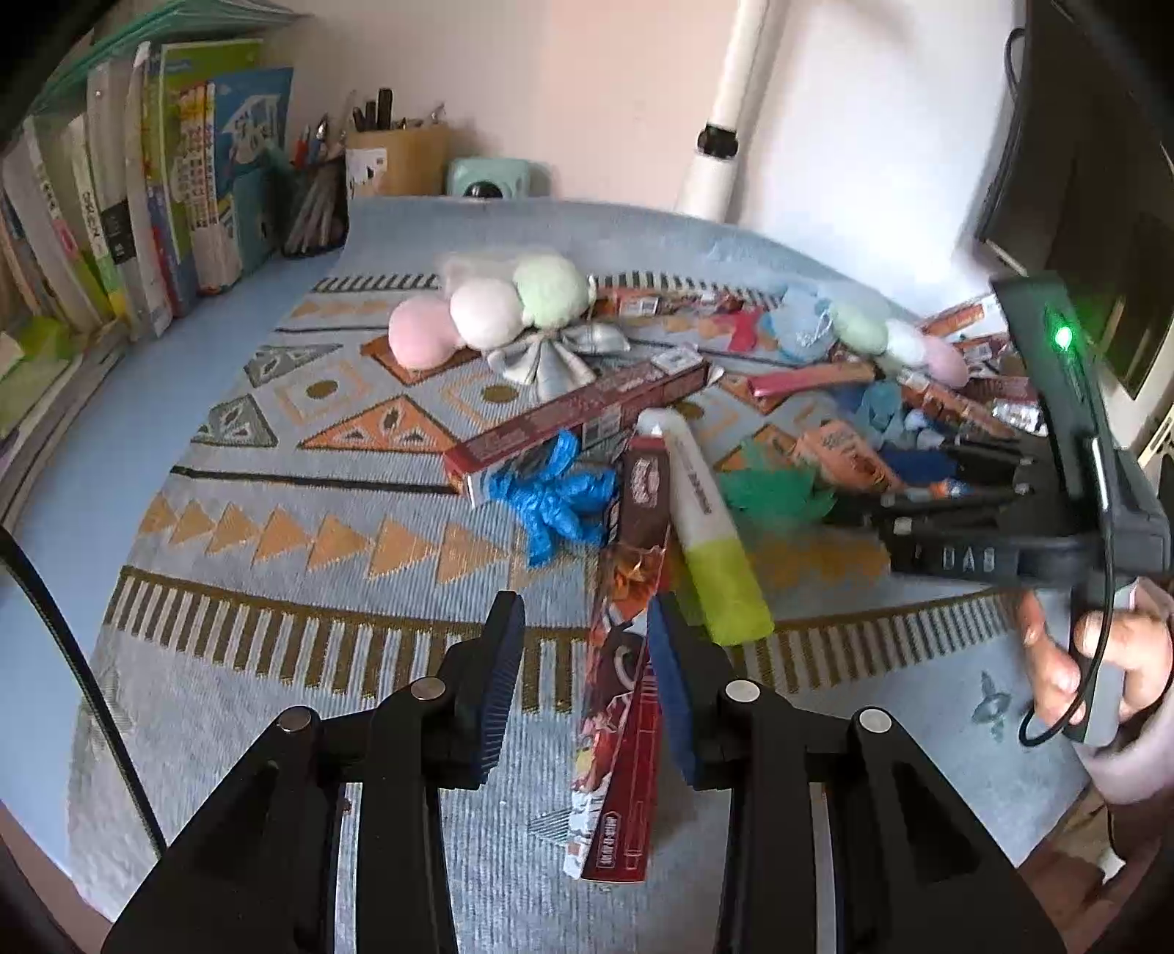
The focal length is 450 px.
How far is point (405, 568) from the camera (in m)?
0.150
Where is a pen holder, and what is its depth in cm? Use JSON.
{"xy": [312, 197], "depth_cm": 29.2}
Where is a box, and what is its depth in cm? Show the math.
Pixel: (609, 405)
Edges: (565, 394), (591, 446)
Span in pixels = sqrt((591 - 565)^2 + (446 - 394)^2) = 58 px
Real span ≈ 2.5 cm
Distance = focal length * real span / span in pixels = 450 * 2.5 / 58 = 19.4 cm
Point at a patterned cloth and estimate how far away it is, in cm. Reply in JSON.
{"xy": [307, 558], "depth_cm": 14.5}
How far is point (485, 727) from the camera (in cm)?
7.1
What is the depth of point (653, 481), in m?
0.167
